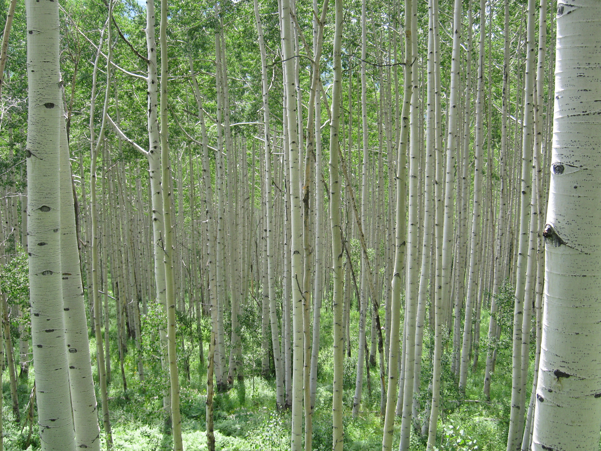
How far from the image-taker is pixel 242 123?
9.63 meters

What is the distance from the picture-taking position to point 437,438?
7426mm

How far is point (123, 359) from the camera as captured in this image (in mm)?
11204

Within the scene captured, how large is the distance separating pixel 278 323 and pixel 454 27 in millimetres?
8664

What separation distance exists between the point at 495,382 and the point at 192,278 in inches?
414

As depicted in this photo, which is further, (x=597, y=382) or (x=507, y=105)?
(x=507, y=105)

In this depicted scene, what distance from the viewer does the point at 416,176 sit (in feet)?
13.5

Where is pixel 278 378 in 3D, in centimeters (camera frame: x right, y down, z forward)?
(-44, 304, 910)

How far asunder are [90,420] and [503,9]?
11.5 m

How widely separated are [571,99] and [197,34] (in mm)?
8129

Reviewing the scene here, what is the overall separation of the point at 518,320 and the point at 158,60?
7.33 metres

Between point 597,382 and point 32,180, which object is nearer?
point 597,382

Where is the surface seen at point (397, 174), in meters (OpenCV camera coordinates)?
(0.77, -0.41, 3.78)

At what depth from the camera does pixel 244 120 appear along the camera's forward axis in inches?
448

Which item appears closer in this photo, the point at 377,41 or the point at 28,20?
the point at 28,20

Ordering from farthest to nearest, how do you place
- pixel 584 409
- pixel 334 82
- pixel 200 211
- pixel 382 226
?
1. pixel 200 211
2. pixel 382 226
3. pixel 334 82
4. pixel 584 409

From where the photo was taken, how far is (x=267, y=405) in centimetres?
1003

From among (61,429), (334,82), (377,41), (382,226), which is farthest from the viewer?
(382,226)

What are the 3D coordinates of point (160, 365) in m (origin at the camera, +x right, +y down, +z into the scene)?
(-2.02, 2.02, 6.53)

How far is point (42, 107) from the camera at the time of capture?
2.20 metres

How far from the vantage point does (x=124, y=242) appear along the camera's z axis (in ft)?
40.5

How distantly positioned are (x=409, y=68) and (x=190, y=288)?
8.78 meters

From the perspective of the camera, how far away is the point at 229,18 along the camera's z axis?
29.5 feet
